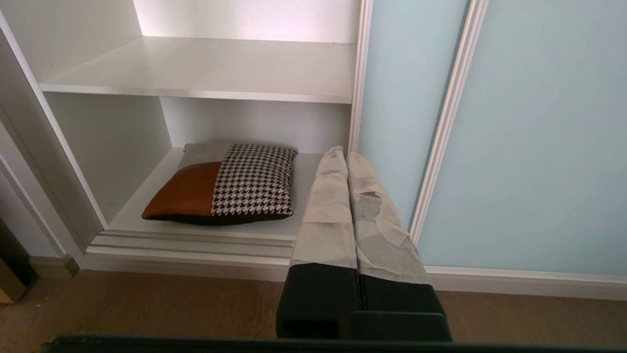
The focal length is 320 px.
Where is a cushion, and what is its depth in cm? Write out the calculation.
Pixel: (227, 187)
Endpoints: (167, 182), (290, 186)
Size in pixels = √((290 − 167)² + (186 − 182)²) = 123 px
Physical size ≈ 39.1 cm
Distance = focal length × physical size ÷ size in pixels = 320 × 39.1 ÷ 123 = 101.7 cm
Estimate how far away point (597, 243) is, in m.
0.819
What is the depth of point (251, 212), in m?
0.926
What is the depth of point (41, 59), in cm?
72.9
